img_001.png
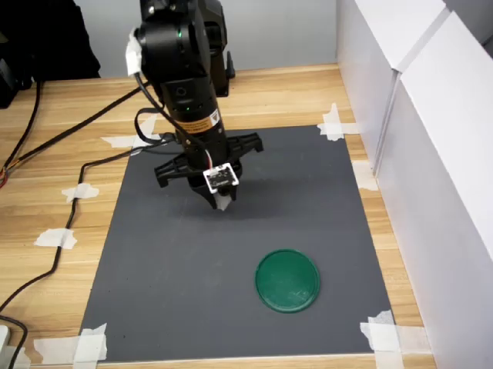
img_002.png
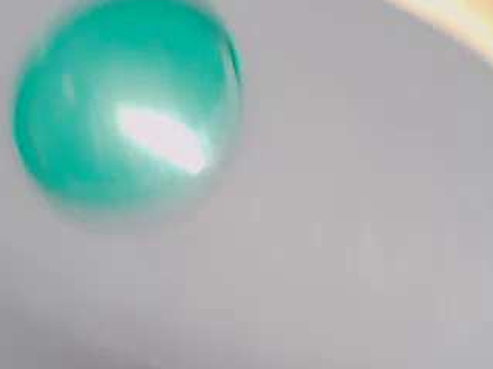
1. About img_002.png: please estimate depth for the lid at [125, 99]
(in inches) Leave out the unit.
5.8
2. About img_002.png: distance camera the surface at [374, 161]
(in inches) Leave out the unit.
5.9
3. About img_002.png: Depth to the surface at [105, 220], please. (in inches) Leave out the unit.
5.6
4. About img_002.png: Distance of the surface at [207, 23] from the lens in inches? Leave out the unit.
6.0
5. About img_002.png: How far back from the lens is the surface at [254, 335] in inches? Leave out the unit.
5.4
